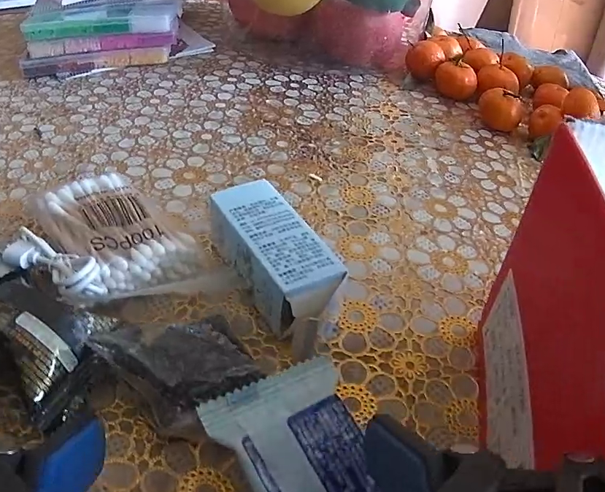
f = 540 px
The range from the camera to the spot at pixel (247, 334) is 9 inches.
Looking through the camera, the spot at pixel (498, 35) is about 22 inches away.
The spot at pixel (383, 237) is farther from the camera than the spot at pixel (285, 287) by 3 inches.
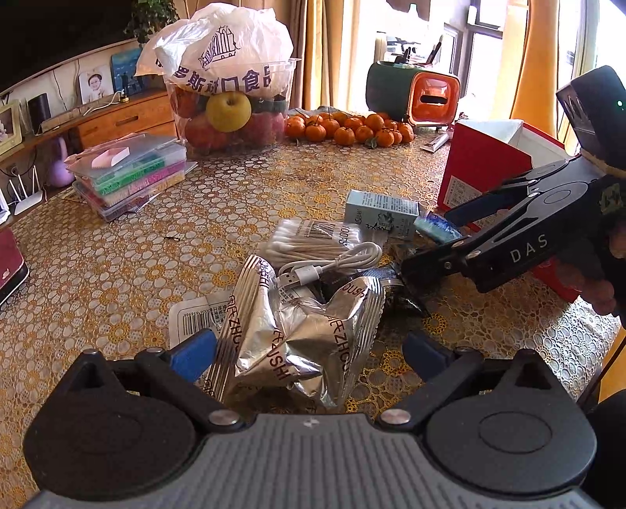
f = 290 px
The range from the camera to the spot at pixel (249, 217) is 12 inches.
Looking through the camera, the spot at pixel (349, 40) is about 49 inches away.
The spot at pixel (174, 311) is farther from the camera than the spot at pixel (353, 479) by 6 inches.
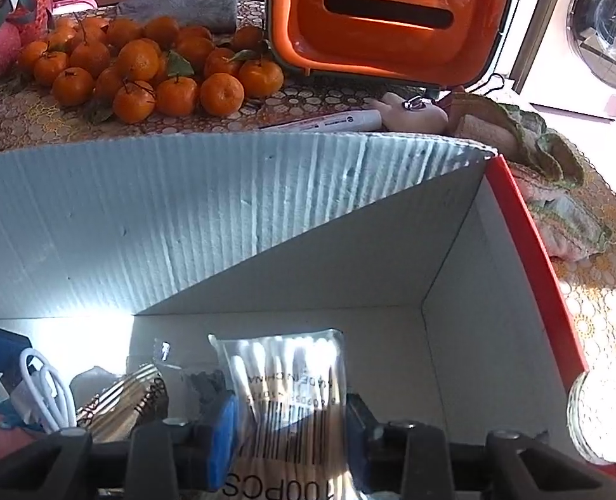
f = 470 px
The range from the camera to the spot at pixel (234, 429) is 5 inches.
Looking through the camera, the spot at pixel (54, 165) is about 6 inches away.
